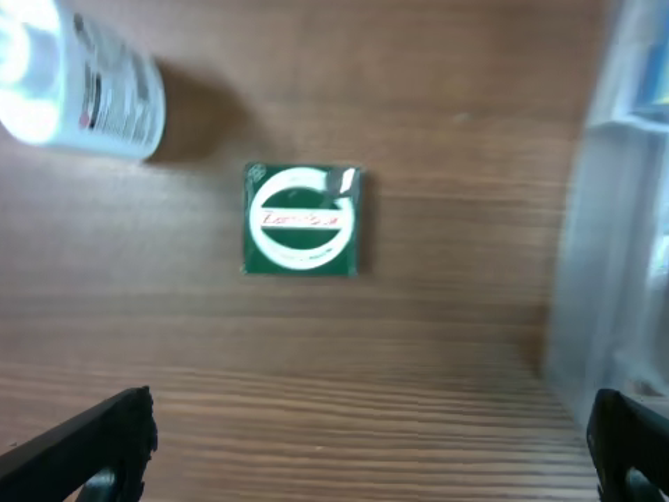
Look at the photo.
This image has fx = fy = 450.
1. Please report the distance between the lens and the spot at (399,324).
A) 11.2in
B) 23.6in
A) 11.2in
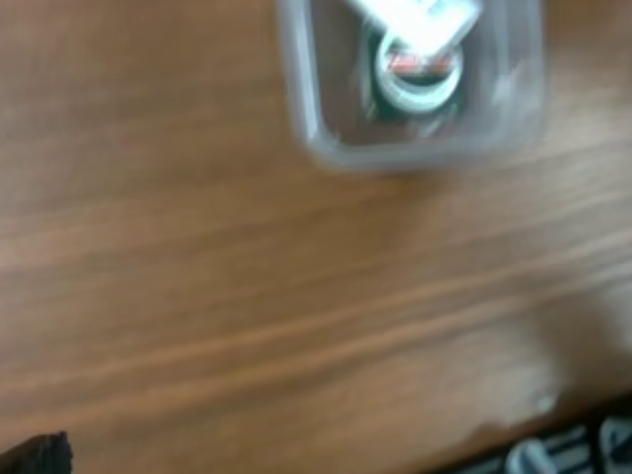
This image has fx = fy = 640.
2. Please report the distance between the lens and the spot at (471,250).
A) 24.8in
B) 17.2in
B) 17.2in
